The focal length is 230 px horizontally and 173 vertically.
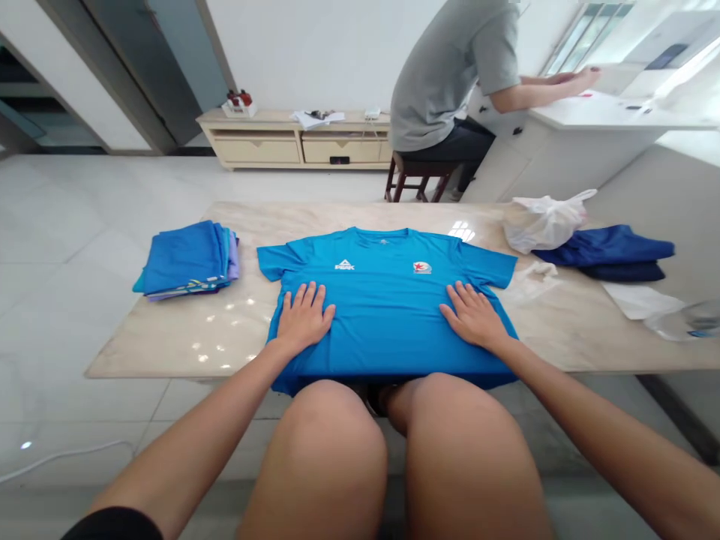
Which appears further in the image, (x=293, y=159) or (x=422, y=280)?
(x=293, y=159)

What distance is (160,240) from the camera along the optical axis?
54.9cm

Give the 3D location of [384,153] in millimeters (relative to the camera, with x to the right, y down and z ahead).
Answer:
(177, -1141, 1737)

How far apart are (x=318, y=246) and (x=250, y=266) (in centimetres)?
19.2

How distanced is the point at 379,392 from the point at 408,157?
119.9 cm

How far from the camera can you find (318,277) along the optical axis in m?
0.569

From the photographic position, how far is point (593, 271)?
2.078 ft

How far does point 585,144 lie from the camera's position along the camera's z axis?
2.528ft

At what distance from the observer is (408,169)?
1131 millimetres

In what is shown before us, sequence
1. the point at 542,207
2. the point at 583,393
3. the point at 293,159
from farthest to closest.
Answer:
the point at 293,159 → the point at 542,207 → the point at 583,393

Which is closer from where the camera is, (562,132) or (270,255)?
(270,255)

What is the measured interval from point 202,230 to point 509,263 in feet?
2.601

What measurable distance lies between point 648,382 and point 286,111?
259.0cm

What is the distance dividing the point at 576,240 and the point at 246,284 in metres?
0.870

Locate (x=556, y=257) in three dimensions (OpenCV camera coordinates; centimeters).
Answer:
(51.8, -4.2, 63.8)

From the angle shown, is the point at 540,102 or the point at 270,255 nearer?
the point at 270,255

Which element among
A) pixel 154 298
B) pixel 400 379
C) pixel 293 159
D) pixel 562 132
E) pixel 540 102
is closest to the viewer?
pixel 400 379

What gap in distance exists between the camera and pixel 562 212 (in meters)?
0.594

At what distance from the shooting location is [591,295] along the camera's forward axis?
58.9 cm

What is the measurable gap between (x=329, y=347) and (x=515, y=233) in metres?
0.615

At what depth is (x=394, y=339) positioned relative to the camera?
0.467m

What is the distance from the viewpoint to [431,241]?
68.9 cm

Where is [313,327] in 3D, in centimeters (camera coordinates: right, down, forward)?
(-9.2, 14.8, 44.4)
